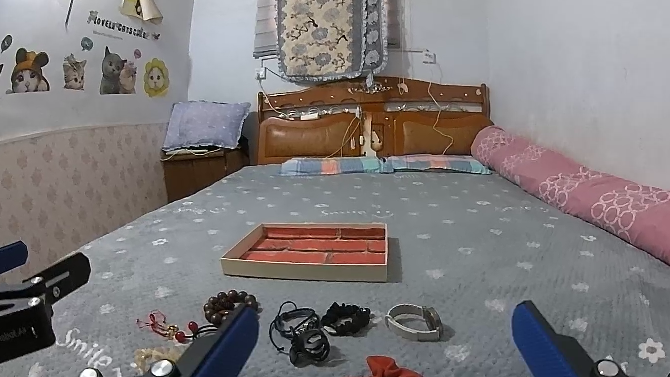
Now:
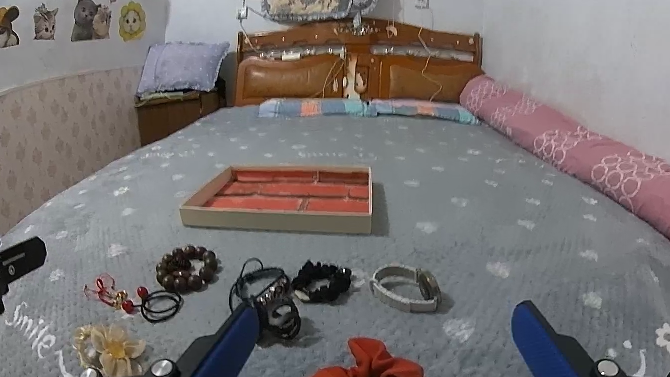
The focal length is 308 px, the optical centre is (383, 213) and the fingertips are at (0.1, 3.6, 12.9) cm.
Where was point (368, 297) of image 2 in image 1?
[384, 330]
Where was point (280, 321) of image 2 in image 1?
[312, 347]
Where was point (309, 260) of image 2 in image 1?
[335, 302]
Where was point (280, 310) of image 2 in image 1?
[312, 339]
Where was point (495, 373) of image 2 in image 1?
out of view
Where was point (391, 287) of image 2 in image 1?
[403, 322]
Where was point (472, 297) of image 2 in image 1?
[470, 328]
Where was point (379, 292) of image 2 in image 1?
[392, 325]
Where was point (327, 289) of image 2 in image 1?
[350, 323]
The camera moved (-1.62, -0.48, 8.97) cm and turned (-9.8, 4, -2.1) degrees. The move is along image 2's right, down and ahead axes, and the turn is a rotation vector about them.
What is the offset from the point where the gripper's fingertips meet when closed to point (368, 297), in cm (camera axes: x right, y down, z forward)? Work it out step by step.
Match in image 1: (384, 330)
Lens distortion: too large to triangulate
Depth by eye ~ 34.9 cm
Right of the camera ~ -1.7 cm
Down from the camera ~ 9.7 cm
Offset = (right, down, depth) - fingertips = (-1.7, 9.7, 34.9) - (0.1, 3.6, 12.9) = (-1.8, 6.1, 22.0) cm
If I closed now, would that point be between the fingertips? no
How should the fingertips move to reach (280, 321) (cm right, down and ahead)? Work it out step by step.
Match in image 1: (312, 347)
Lens distortion: too large to triangulate
Depth by eye ~ 26.1 cm
Right of the camera ~ -9.5 cm
Down from the camera ~ 10.1 cm
Offset = (right, down, depth) - fingertips = (-9.5, 10.1, 26.1) - (0.1, 3.6, 12.9) = (-9.6, 6.5, 13.2) cm
If I closed now, would that point be between the fingertips? no
